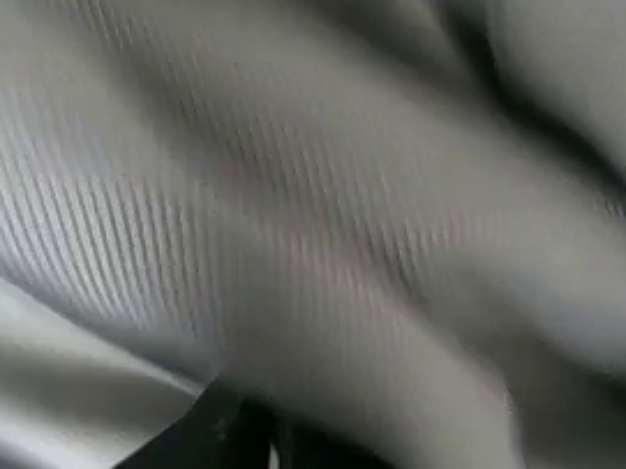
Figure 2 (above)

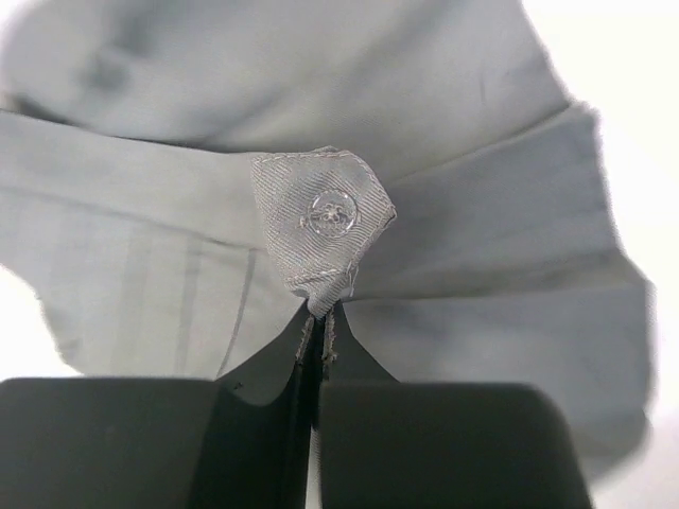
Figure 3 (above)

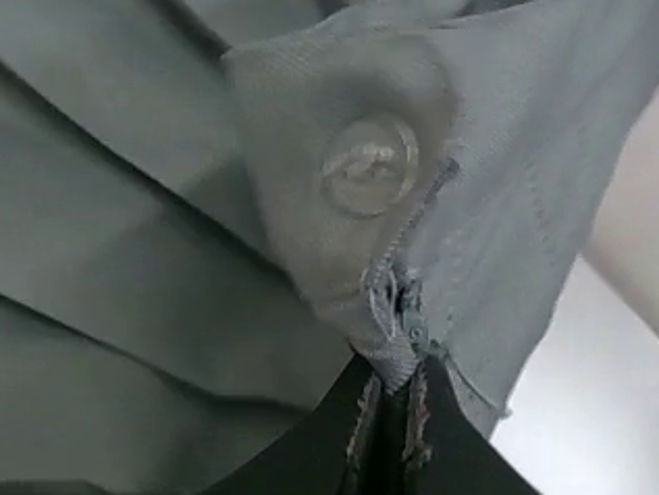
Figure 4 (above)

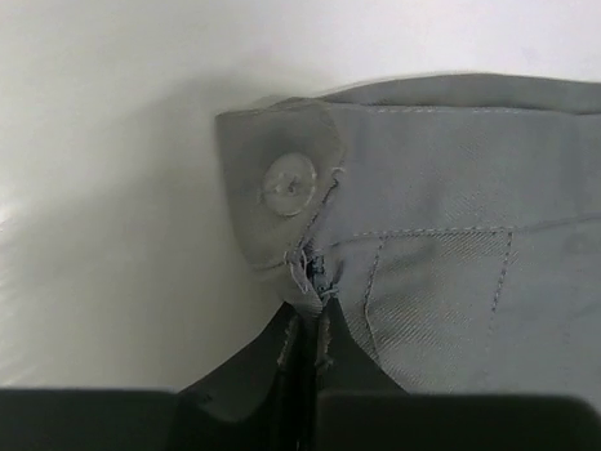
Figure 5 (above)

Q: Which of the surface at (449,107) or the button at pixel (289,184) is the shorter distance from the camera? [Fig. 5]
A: button at pixel (289,184)
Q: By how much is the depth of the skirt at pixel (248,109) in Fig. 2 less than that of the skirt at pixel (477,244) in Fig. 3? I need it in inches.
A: 4.9
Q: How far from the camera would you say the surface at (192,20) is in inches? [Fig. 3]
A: 8.4
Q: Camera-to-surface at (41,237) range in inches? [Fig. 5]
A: 4.9
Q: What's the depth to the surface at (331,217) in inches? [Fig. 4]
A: 5.4
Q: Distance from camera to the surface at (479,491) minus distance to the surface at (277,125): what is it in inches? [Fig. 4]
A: -2.4
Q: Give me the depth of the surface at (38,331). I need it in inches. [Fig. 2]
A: 5.1
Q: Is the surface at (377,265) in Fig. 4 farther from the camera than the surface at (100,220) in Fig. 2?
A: Yes.
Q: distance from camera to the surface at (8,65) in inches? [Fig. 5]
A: 4.6
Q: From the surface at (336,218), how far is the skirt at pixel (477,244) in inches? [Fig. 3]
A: 4.7
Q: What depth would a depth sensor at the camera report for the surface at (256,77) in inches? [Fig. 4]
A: 5.5
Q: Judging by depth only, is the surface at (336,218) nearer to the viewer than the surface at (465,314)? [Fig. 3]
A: Yes.
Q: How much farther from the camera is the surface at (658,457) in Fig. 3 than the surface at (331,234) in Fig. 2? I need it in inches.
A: 4.3
